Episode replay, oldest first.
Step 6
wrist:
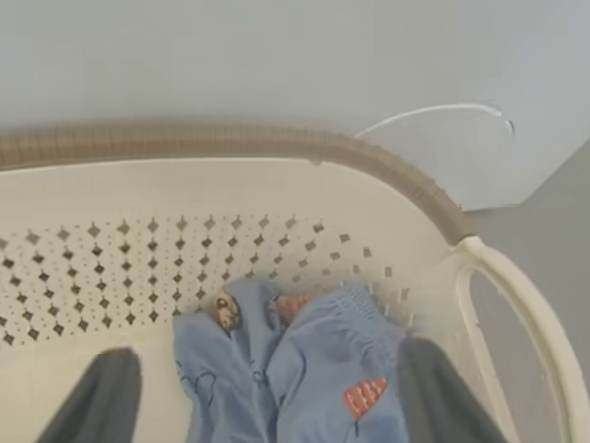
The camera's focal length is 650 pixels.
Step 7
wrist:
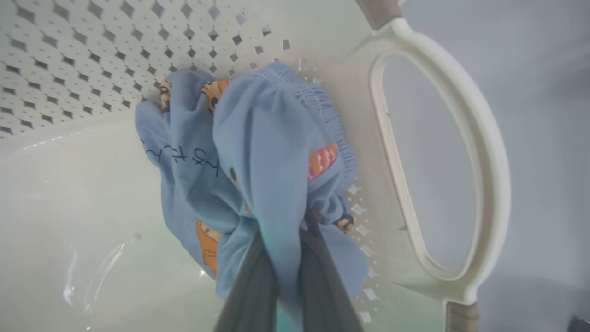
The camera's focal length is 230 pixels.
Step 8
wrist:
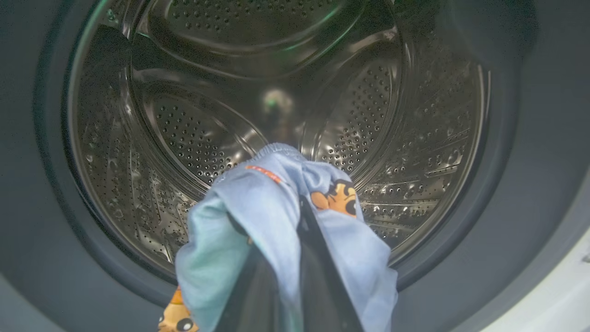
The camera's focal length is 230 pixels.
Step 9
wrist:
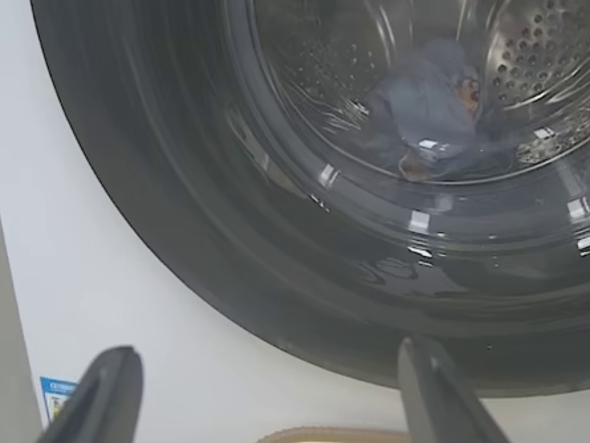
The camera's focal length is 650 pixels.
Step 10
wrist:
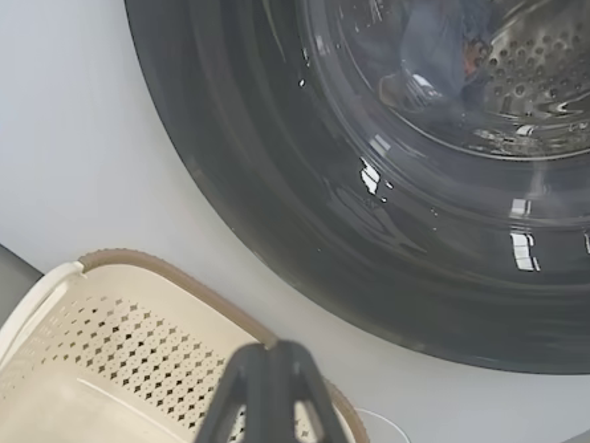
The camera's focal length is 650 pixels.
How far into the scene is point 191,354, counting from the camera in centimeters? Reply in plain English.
That's 52.8 cm.
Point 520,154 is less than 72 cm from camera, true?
Yes.
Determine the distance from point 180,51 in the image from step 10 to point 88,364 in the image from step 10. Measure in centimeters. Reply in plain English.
approx 29.3 cm
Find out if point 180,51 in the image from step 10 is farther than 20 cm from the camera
Yes.
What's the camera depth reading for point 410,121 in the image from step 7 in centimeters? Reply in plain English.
I'd estimate 34.3 cm.
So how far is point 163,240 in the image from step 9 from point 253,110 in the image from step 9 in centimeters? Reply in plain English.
The distance is about 9.6 cm.
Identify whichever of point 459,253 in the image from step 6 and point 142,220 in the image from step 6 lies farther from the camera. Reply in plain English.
Point 142,220 in the image from step 6 sits farther back.
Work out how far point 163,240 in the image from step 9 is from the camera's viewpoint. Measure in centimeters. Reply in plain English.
The camera is 39.0 cm from point 163,240 in the image from step 9.
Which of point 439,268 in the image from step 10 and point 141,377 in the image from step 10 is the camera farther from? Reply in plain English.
Point 141,377 in the image from step 10, by depth.
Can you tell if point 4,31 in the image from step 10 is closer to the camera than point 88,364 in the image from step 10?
Yes.
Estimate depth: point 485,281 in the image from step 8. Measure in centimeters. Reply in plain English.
Roughly 14.0 cm from the viewpoint.
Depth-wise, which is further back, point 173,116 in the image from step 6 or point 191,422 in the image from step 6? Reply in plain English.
Point 191,422 in the image from step 6, by depth.
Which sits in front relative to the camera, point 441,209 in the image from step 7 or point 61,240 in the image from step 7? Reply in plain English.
That's point 61,240 in the image from step 7.
